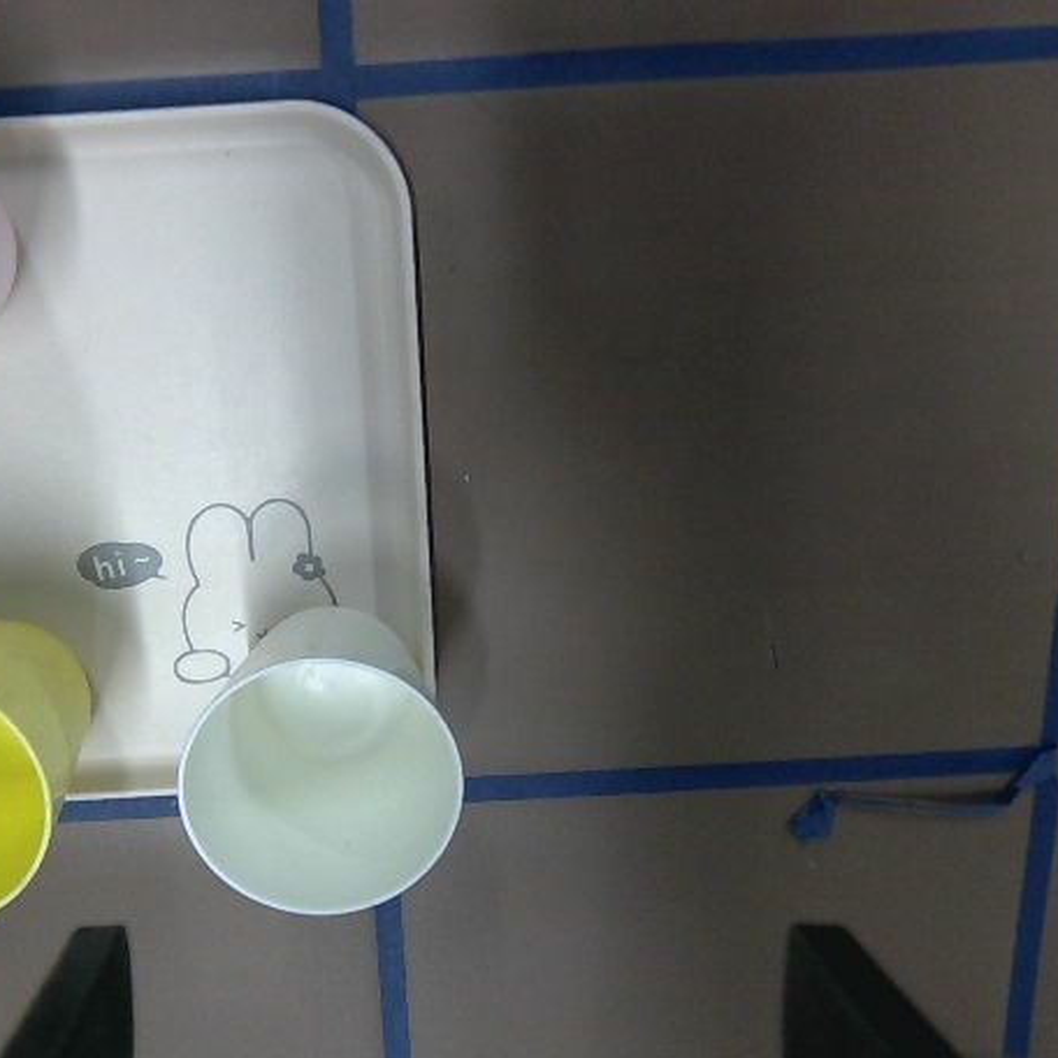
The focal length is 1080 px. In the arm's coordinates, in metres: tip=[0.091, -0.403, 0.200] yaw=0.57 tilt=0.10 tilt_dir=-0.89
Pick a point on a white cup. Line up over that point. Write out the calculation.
White cup: at (319, 778)
Where the gripper would land: (417, 604)
Error right in the image ≈ -0.035 m
Error up in the image ≈ -0.056 m
Image right, in the arm's axes = (cos(yaw), sin(yaw)) = (cos(0.57), sin(0.57)) = (0.842, 0.540)
Image up, in the arm's axes = (-sin(yaw), cos(yaw)) = (-0.540, 0.842)
Move = error right · image right + error up · image up = -0.035 · (0.842, 0.540) + (-0.056) · (-0.540, 0.842) = (0.001, -0.066) m
Target = tip + move = (0.091, -0.403) + (0.001, -0.066) = (0.092, -0.469) m
Length of the move = √(0.001² + (-0.066)²) = 0.066 m
Lined up already (within 0.02 m)? 0.066 ≥ 0.02, so no
